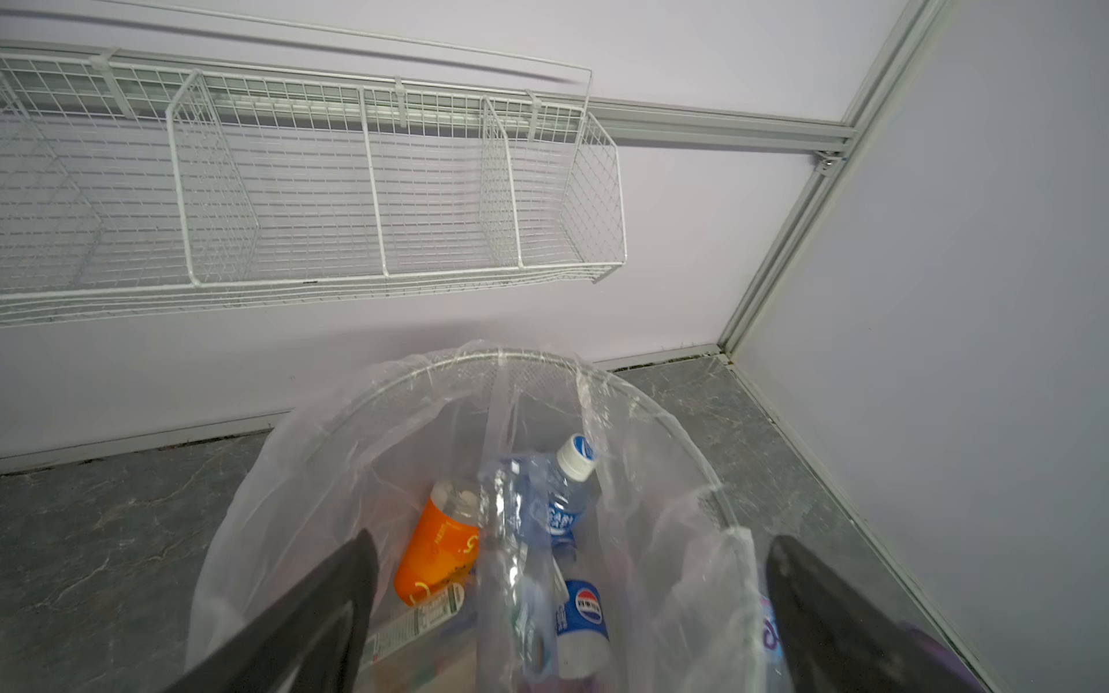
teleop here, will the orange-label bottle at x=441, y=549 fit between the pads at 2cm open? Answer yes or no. No
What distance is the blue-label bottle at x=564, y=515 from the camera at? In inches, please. 12.7in
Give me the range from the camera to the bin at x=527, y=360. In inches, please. 12.0in
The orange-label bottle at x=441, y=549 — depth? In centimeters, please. 32.2cm
